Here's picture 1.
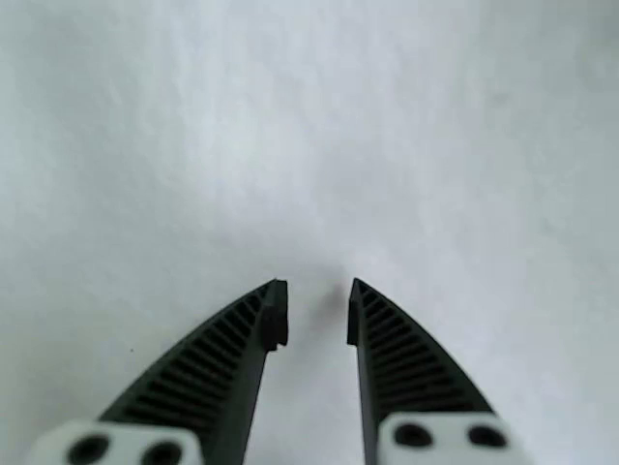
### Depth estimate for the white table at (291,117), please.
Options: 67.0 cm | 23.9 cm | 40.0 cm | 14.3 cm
14.3 cm

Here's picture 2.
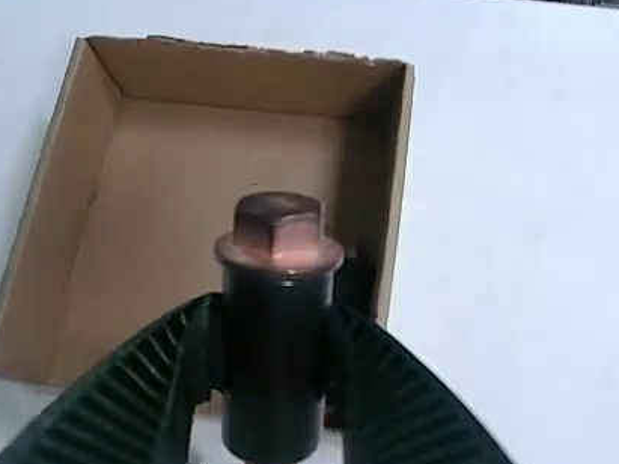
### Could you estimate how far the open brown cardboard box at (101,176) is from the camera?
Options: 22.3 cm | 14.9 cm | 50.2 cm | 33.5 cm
33.5 cm

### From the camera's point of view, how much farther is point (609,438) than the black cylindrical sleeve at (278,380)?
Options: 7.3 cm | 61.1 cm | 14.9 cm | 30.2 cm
14.9 cm

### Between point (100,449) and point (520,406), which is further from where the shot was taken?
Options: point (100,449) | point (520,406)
point (520,406)

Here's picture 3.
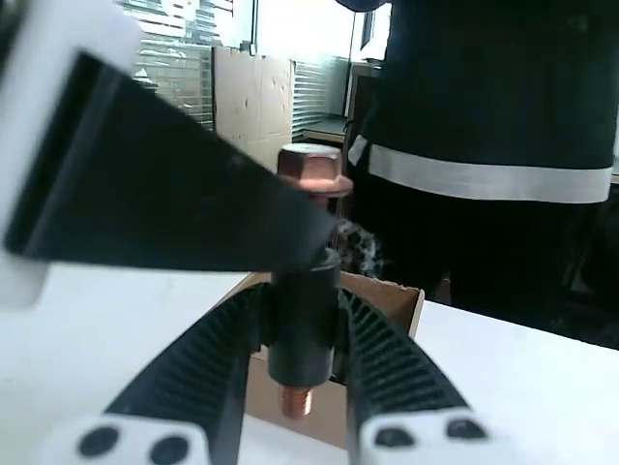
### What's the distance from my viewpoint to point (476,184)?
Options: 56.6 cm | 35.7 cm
56.6 cm

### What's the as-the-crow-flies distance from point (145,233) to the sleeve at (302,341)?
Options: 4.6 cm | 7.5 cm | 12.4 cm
7.5 cm

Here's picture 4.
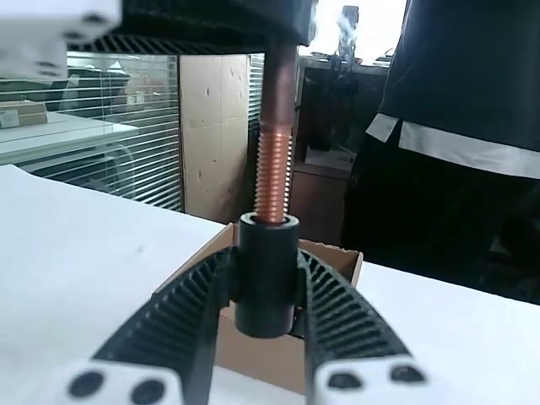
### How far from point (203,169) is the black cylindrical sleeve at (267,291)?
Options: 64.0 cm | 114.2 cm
114.2 cm

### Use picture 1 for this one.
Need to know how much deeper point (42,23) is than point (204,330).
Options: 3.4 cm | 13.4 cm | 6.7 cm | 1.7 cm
3.4 cm

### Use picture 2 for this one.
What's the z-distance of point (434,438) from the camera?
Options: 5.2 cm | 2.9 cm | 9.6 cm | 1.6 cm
9.6 cm

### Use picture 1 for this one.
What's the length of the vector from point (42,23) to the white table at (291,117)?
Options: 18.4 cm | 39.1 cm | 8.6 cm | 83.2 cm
8.6 cm

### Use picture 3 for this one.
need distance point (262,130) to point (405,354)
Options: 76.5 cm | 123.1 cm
123.1 cm

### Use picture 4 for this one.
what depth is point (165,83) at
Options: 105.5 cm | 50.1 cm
105.5 cm

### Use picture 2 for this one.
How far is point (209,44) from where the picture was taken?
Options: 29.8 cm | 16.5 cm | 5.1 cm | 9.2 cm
29.8 cm

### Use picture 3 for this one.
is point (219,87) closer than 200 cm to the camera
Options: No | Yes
Yes

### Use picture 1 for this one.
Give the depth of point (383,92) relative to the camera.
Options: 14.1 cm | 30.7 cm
14.1 cm

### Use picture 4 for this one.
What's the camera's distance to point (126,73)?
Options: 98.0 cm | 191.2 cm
98.0 cm

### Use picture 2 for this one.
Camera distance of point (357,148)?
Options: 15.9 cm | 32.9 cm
32.9 cm

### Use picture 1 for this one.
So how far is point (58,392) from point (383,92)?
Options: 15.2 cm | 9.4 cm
15.2 cm

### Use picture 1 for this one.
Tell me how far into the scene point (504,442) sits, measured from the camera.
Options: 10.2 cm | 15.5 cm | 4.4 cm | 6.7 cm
6.7 cm

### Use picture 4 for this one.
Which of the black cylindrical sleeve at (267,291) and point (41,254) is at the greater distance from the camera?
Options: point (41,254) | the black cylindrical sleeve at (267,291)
point (41,254)

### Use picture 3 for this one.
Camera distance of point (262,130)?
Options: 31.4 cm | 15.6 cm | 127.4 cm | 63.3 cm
127.4 cm

